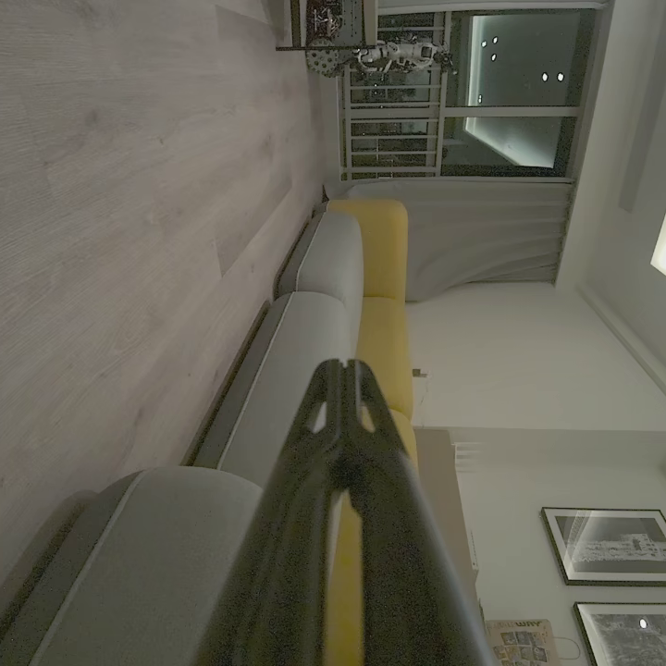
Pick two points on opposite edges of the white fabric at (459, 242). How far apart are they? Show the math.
True span ≈ 92.1 cm
Edges: (458, 178), (461, 283)
Span in the image = √((461 - 458)² + (283 - 178)²) = 105 px
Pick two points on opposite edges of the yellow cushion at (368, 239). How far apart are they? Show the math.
True span ≈ 66.8 cm
Edges: (368, 200), (368, 295)
Span in the image = 295 - 200 = 95 px
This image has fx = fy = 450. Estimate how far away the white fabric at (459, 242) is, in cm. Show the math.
Distance from the camera = focal length × true span / span in the image = 450 × 92.1 / 105 = 394.7 cm
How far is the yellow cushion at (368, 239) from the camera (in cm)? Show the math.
Distance from the camera = focal length × true span / span in the image = 450 × 66.8 / 95 = 316.4 cm
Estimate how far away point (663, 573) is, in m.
2.081
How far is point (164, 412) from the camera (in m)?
1.049
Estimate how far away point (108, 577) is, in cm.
56.7
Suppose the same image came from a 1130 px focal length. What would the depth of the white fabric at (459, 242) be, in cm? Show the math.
Distance from the camera = focal length × true span / span in the image = 1130 × 92.1 / 105 = 991.2 cm
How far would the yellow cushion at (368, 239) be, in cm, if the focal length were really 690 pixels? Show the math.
Distance from the camera = focal length × true span / span in the image = 690 × 66.8 / 95 = 485.2 cm
